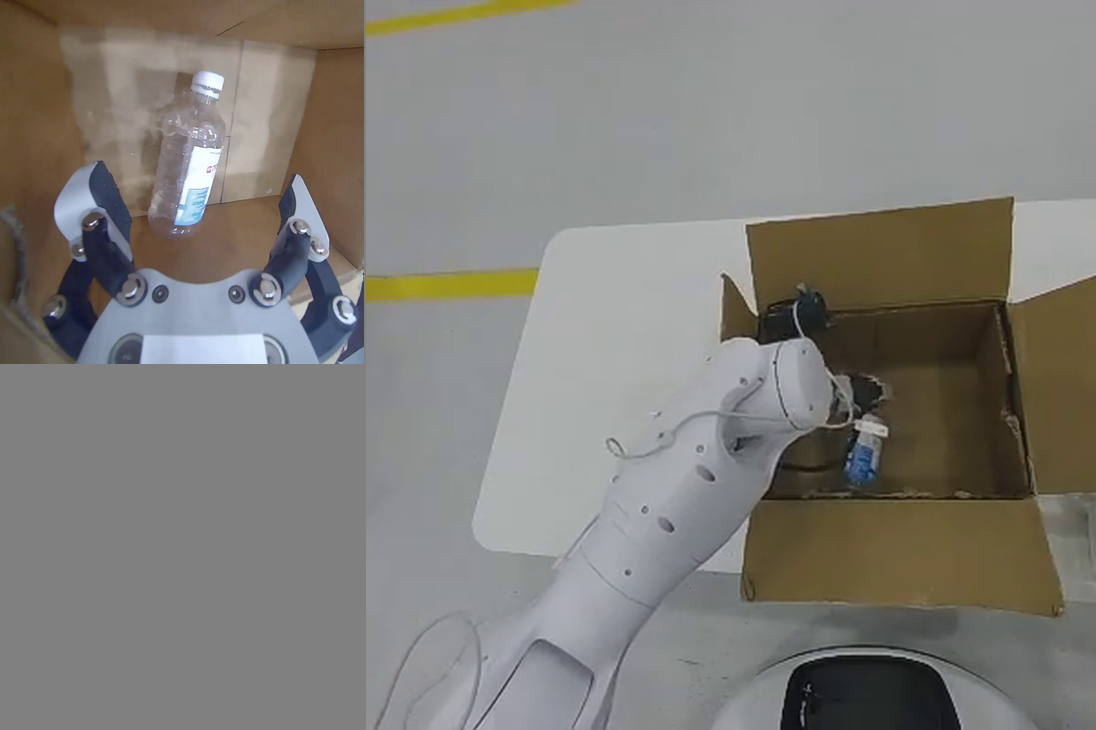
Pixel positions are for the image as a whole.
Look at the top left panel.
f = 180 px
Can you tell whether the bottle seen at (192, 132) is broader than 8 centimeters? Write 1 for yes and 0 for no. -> 0
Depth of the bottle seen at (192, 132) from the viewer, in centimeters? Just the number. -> 16.2
